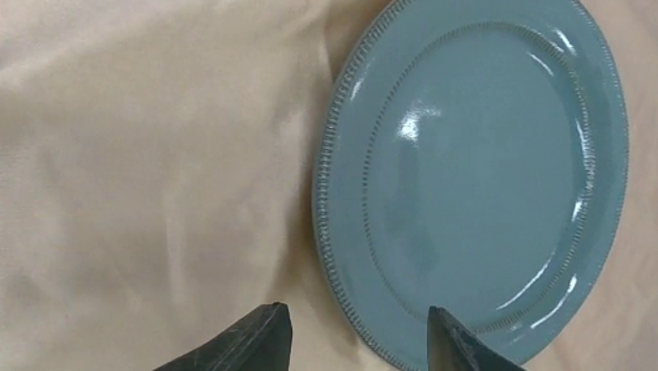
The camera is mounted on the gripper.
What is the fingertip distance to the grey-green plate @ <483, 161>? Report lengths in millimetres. 159
